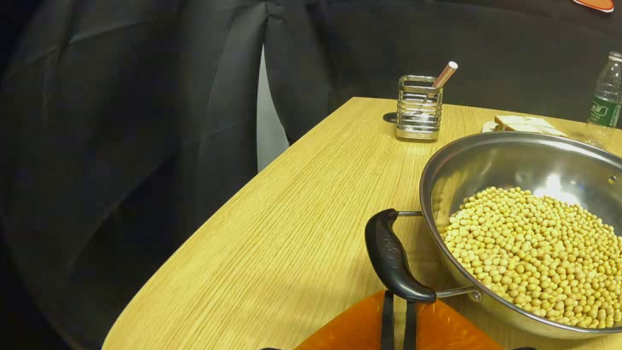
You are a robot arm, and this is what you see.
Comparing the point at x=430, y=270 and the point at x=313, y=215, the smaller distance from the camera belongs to the point at x=430, y=270.
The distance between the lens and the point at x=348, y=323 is 4.2in.
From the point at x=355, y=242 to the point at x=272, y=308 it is 4.1in.
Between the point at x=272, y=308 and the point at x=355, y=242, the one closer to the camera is the point at x=272, y=308.
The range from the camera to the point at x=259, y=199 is 12.5in.
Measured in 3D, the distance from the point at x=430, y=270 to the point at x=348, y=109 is 17.5in.
